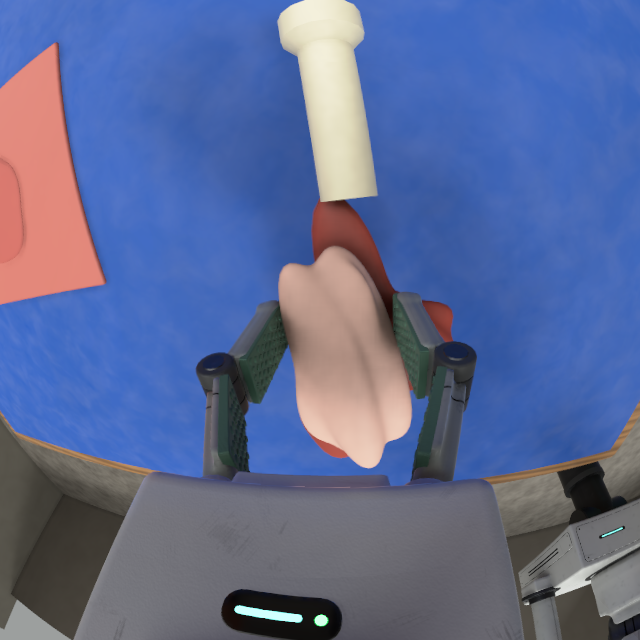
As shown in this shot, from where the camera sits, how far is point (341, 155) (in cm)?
12.4

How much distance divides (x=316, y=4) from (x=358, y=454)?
22.4 centimetres

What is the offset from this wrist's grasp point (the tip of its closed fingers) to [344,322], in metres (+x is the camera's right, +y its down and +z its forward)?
(0.002, -0.002, -0.008)

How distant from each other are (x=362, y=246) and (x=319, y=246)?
0.022 m

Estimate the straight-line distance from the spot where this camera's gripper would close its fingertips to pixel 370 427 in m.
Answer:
0.056

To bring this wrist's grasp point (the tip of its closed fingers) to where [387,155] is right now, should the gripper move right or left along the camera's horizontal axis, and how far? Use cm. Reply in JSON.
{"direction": "right", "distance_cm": 4.2}

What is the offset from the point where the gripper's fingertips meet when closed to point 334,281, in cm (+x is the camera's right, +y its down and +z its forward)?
(-0.3, -2.1, -1.0)

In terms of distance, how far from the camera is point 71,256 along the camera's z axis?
0.285m

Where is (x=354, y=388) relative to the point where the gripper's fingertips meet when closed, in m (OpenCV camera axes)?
(0.008, 0.030, -0.001)

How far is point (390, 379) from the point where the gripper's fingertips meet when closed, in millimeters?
37

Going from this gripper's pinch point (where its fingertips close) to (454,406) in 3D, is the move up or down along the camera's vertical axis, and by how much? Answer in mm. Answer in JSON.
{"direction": "down", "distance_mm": 24}

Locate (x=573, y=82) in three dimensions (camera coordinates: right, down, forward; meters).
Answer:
(0.211, -0.197, 0.162)

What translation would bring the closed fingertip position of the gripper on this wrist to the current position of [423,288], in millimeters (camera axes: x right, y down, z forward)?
(81, -31, 117)

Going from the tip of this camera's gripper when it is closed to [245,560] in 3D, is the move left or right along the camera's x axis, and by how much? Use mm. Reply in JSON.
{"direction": "left", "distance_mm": 22}

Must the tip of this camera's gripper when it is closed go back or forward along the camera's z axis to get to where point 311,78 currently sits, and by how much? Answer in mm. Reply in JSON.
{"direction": "back", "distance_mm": 44}

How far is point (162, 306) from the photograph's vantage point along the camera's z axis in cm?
31.1

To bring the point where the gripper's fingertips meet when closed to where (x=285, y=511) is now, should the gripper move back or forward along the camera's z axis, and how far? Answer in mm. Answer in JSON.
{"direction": "back", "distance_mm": 105}

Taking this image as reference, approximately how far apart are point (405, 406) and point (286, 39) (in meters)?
0.191

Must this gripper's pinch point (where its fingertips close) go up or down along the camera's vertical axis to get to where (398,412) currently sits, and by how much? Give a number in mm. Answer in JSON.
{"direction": "down", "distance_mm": 46}

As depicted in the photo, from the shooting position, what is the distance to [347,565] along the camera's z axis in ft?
0.141
